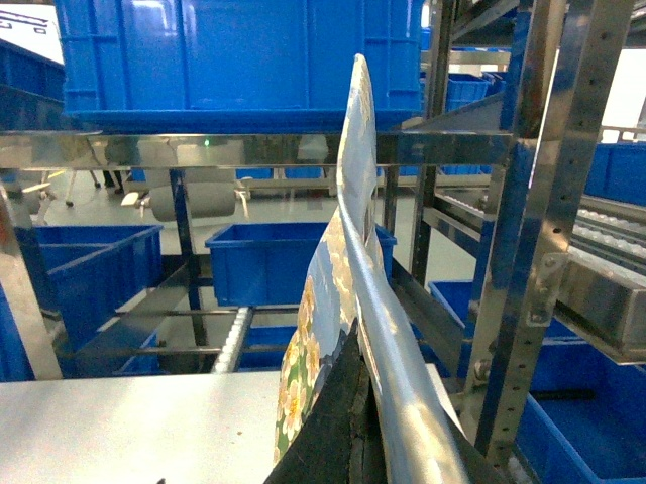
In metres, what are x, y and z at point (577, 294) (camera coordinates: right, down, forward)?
(0.355, 0.063, 0.581)

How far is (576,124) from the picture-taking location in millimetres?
518

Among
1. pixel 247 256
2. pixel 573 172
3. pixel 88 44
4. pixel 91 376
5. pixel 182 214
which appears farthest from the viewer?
pixel 182 214

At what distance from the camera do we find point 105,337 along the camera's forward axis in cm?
73.8

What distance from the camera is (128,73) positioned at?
438 millimetres

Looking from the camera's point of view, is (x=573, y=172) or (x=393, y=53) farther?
(x=573, y=172)

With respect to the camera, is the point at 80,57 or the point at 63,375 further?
the point at 63,375

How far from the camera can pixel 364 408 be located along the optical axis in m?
0.072

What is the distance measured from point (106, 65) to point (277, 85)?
0.185 m

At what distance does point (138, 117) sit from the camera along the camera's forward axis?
17.67 inches

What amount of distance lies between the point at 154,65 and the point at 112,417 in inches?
17.28

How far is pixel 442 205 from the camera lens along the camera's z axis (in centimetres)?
117.8

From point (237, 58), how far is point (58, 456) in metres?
0.505

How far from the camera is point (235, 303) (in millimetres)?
1028

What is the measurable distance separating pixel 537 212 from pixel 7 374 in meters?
0.848

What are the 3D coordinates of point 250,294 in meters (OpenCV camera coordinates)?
(-0.203, 0.110, 1.025)

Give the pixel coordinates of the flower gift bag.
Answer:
(303, 375)

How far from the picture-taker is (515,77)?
0.472 meters
